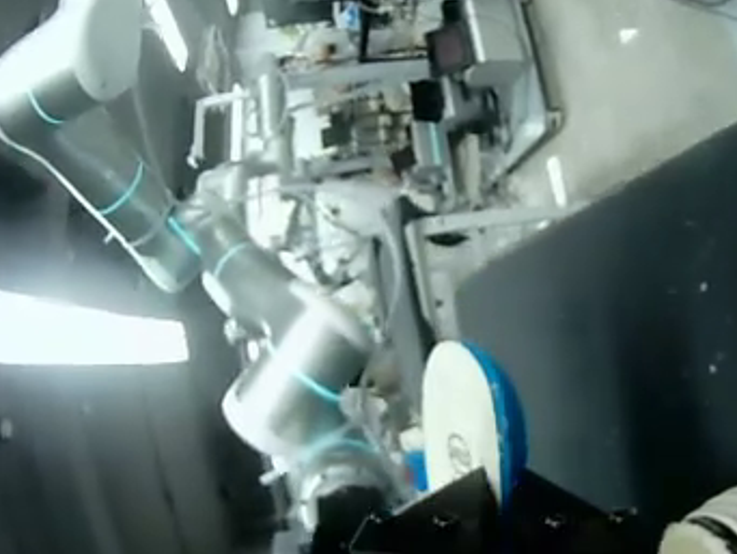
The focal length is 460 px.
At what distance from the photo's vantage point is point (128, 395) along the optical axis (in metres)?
3.325

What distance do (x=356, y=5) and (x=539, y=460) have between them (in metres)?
2.178

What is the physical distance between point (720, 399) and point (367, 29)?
228.5 centimetres

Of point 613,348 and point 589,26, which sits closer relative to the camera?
point 613,348

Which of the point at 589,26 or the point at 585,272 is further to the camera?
the point at 589,26

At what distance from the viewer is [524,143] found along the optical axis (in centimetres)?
182.2

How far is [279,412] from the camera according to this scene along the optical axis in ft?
1.413

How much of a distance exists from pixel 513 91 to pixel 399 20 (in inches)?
38.34

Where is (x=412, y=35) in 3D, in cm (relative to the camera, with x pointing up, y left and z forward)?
(137.4, -16.7, 234.7)

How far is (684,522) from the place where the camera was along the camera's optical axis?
0.140 m

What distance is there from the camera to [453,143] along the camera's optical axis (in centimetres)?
318.3

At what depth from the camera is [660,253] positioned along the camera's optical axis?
0.679 ft

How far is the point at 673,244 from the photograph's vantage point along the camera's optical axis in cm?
19.5

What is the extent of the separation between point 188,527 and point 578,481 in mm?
4509

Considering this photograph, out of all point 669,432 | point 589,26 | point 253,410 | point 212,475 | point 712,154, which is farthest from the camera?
point 212,475

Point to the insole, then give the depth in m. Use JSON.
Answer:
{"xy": [468, 417], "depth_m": 0.111}

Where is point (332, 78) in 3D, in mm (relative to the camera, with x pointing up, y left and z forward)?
(910, 211, 1988)

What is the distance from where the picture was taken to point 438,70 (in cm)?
176.1
